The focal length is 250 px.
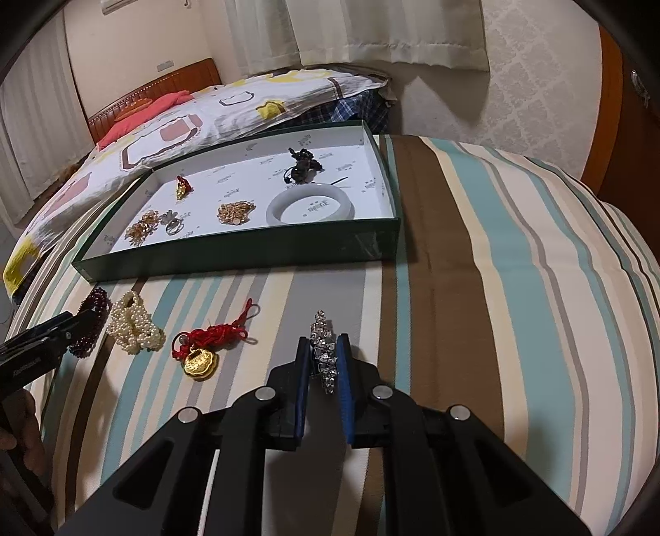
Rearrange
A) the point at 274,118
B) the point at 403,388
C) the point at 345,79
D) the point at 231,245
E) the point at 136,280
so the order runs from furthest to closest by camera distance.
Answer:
1. the point at 345,79
2. the point at 274,118
3. the point at 136,280
4. the point at 231,245
5. the point at 403,388

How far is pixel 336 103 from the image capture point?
652mm

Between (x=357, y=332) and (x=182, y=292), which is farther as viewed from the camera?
(x=182, y=292)

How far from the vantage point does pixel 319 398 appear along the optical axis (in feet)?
0.37

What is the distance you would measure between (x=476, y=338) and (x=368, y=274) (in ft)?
0.25

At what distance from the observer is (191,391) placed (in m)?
0.12

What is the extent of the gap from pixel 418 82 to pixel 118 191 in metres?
0.93

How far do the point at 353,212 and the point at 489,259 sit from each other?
0.361 feet

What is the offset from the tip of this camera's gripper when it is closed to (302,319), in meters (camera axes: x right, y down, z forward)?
(-0.012, -0.016, 0.014)

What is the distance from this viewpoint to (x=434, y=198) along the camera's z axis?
0.20 metres

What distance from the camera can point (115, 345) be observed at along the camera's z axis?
14.4cm

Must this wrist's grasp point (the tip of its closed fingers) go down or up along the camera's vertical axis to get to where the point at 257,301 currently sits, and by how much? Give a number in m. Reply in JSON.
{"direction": "up", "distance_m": 0.025}

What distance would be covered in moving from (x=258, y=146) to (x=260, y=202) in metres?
0.12

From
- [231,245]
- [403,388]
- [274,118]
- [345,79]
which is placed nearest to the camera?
[403,388]

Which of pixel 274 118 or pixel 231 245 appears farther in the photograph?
pixel 274 118

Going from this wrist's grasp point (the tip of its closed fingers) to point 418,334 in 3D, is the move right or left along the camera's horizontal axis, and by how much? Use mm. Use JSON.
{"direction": "right", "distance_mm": 51}

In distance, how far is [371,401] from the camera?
0.07 meters

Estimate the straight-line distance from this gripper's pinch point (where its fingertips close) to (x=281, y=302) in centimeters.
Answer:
4.2

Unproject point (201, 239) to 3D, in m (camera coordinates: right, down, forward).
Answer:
(-0.077, -0.028, 0.149)

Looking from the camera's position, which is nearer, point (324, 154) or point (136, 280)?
point (136, 280)

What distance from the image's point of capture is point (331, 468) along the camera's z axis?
9.0 centimetres

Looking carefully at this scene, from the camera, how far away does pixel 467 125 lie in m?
0.57

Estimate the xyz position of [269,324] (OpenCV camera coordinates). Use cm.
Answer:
(-3.0, 2.4, 14.3)

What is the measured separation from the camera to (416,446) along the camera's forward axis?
0.05 meters

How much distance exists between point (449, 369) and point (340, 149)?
272 mm

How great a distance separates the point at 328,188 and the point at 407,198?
69 millimetres

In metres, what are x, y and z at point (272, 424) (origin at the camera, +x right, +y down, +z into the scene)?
(-0.015, 0.042, 0.066)
